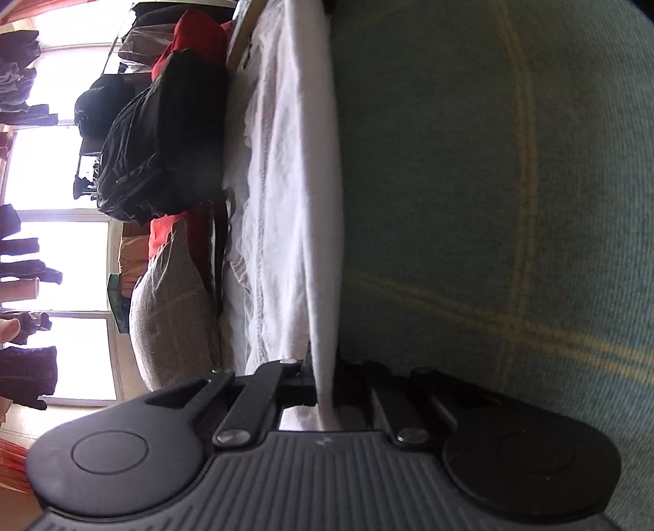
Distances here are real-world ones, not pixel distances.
the spot at pixel (209,179) to the spot at pixel (142,169) straight line = 130 millimeters
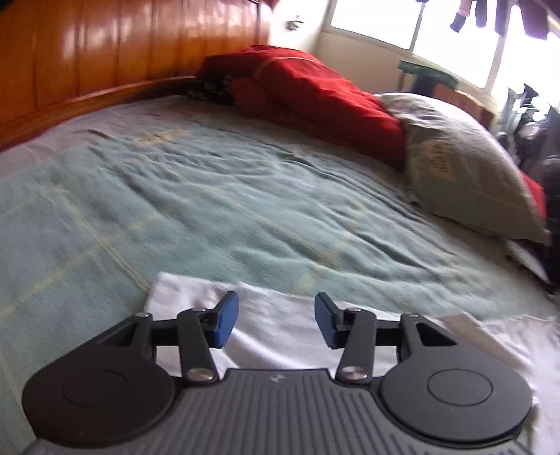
the spot at pixel (270,222) to the spot at pixel (342,383) straight line = 239 millimeters
